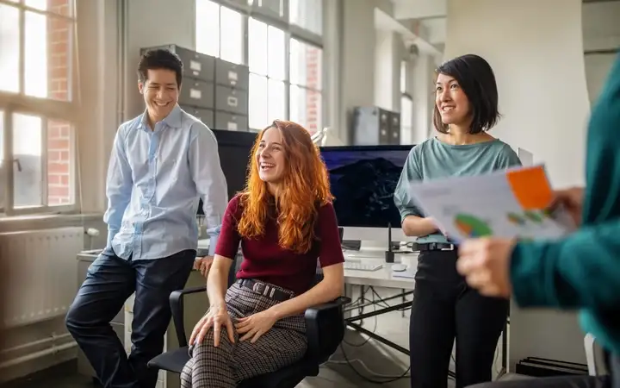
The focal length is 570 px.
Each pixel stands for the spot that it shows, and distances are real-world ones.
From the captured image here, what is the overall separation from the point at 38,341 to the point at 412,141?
24.9ft

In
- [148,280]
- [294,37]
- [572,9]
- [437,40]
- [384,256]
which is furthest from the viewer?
[437,40]

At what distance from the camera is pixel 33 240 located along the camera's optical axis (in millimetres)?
2846

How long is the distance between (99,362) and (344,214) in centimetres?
126

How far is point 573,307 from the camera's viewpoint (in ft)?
2.26

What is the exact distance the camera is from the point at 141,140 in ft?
7.34

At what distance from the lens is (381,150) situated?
2666 millimetres

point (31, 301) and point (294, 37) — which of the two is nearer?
point (31, 301)

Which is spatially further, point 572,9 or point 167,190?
point 572,9

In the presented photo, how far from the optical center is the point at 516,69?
4320 millimetres

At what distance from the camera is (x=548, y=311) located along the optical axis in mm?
2043

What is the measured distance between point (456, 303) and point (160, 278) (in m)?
1.11

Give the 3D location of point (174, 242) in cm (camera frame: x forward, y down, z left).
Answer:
(214, 18, 51)

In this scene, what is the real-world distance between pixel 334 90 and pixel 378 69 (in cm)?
210

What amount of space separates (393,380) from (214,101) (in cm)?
217

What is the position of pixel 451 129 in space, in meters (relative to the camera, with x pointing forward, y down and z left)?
(1.72, -0.19, -0.43)

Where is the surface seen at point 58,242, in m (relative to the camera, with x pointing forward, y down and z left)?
(2.98, 0.26, 1.32)

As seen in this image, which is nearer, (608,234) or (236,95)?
(608,234)

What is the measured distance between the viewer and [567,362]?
2039 mm

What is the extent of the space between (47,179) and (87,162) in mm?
238

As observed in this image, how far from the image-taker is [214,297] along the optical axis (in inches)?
70.8

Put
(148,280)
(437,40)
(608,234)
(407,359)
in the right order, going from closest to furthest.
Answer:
1. (608,234)
2. (148,280)
3. (407,359)
4. (437,40)

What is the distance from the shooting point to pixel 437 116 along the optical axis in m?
1.80
